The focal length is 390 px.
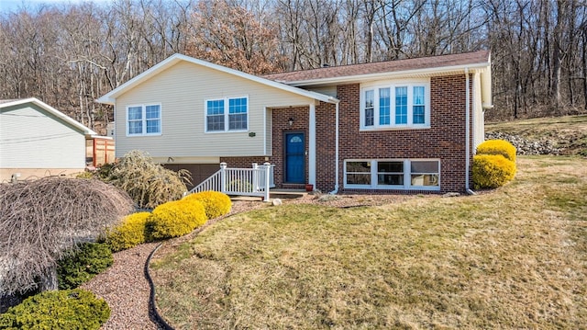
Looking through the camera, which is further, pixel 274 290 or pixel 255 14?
pixel 255 14

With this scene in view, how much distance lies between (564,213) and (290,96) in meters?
8.65

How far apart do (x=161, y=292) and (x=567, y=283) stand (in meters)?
6.29

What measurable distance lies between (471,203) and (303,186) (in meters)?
6.02

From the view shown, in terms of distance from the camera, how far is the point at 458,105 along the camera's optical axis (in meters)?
12.0

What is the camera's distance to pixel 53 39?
36719mm

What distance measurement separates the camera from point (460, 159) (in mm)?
12008

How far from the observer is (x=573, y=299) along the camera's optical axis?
5332 millimetres

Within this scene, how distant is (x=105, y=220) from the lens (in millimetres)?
6238

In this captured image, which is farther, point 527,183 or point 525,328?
point 527,183

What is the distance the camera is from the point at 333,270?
6.54m

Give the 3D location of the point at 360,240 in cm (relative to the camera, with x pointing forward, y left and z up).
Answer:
(764, -133, -148)

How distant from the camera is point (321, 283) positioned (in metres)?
6.20

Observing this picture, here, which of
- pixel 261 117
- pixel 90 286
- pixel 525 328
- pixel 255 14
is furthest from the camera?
pixel 255 14

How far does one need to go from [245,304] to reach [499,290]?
3.73 metres

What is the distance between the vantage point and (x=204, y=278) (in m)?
6.80

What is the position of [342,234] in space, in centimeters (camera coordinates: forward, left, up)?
(801, -101, -144)

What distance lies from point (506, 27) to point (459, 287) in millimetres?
31697

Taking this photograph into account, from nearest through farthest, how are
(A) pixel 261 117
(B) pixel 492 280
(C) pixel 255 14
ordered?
1. (B) pixel 492 280
2. (A) pixel 261 117
3. (C) pixel 255 14

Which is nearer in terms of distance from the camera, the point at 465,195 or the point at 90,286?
the point at 90,286

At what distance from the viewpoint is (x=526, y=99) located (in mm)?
29844

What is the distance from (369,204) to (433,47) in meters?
23.7

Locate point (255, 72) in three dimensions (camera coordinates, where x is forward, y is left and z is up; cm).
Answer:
(2939, 288, 701)
